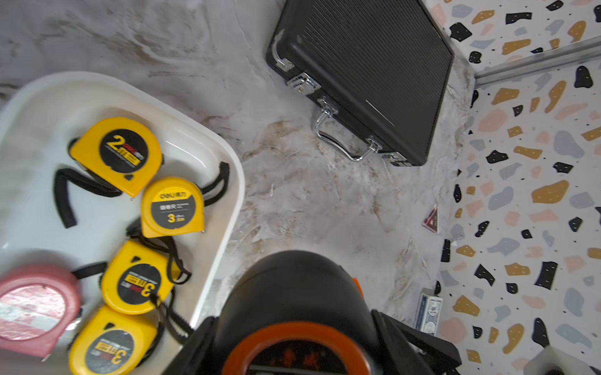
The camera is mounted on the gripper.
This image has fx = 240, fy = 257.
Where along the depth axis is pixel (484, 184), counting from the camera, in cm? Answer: ~61.8cm.
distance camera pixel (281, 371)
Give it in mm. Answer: ~67mm.
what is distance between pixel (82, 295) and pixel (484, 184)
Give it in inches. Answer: ~30.5in.
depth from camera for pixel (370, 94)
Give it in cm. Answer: ~32.4cm.
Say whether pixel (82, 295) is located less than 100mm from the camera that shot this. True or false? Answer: False.
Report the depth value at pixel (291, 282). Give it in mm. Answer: ~77mm.
